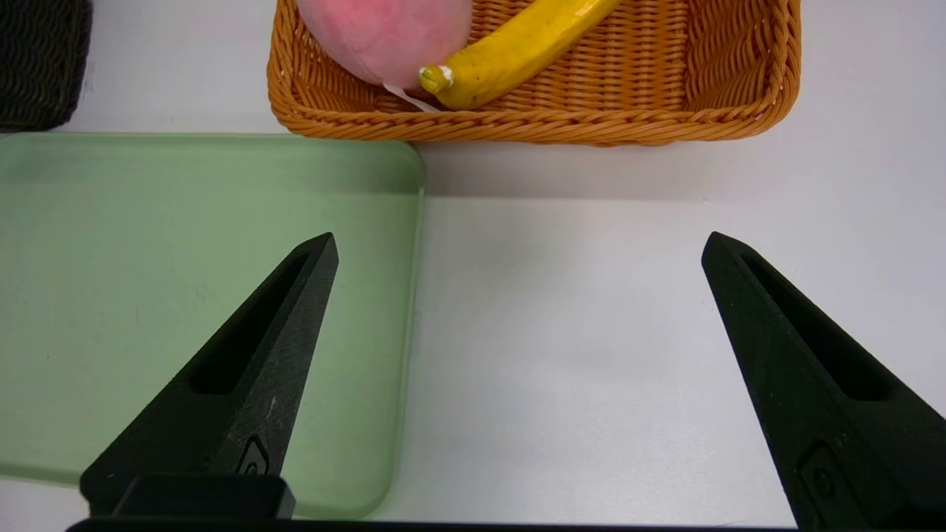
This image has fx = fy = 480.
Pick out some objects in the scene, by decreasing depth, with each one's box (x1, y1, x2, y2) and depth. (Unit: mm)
- green tray: [0, 134, 423, 518]; 376 mm
- brown wicker basket: [268, 0, 801, 146]; 339 mm
- yellow banana: [419, 0, 622, 110]; 298 mm
- pink plush toy: [296, 0, 472, 89]; 268 mm

